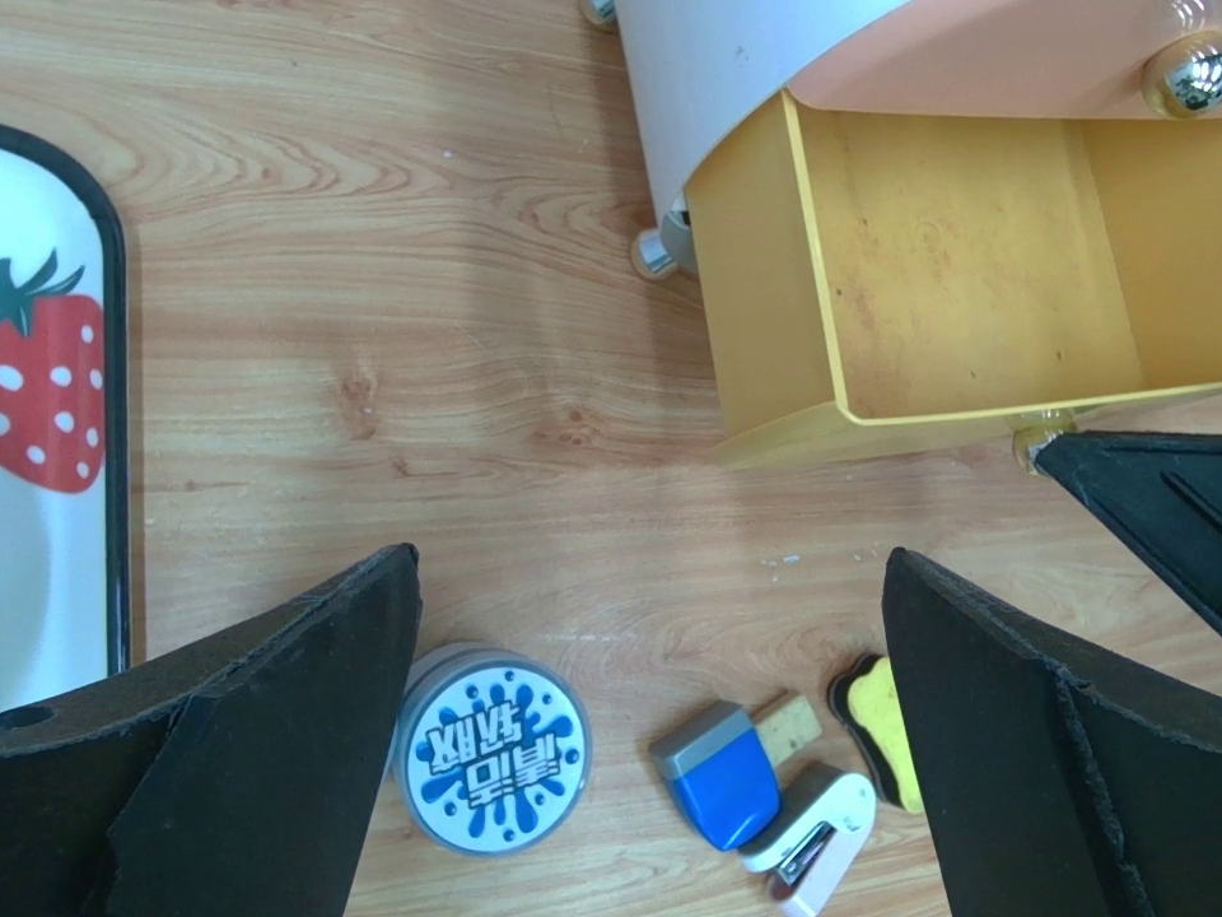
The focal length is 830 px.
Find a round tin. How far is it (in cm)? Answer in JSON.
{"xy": [498, 749], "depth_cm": 27.0}
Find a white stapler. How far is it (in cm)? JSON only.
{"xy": [814, 839], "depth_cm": 36.3}
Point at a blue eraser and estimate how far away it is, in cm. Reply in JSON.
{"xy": [719, 774], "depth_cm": 35.0}
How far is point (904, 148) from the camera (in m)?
0.330
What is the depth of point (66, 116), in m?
0.307
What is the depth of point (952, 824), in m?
0.114
